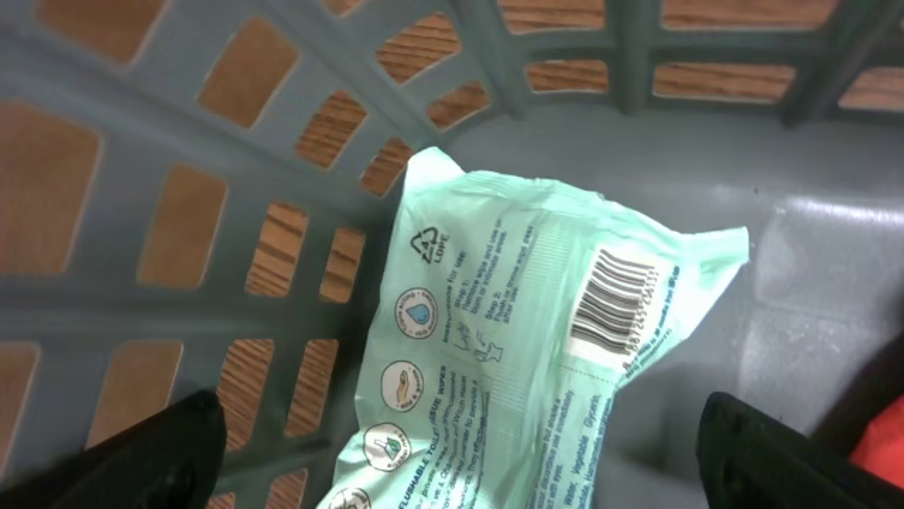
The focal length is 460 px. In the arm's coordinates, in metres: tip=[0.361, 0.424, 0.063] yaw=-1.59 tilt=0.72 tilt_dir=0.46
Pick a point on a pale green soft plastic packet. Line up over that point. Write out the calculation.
Pale green soft plastic packet: at (523, 325)
Spot straight below the gripper: (469, 409)
Offset right in the picture ≈ 0.015 m
Offset up in the picture ≈ 0.019 m
Picture right, in the arm's axes = (cos(yaw), sin(yaw)) = (cos(-1.59), sin(-1.59)) = (-0.019, -1.000)
Picture up, in the arm's axes = (-sin(yaw), cos(yaw)) = (1.000, -0.019)
Move = offset right × picture right + offset up × picture up = 0.015 × (-0.019, -1.000) + 0.019 × (1.000, -0.019) = (0.019, -0.015) m
New position = tip + move = (0.361, 0.424) + (0.019, -0.015) = (0.380, 0.409) m
Length of the move = √(0.019² + (-0.015)²) = 0.024 m
Lined up already (within 0.02 m)? 0.024 ≥ 0.02, so no
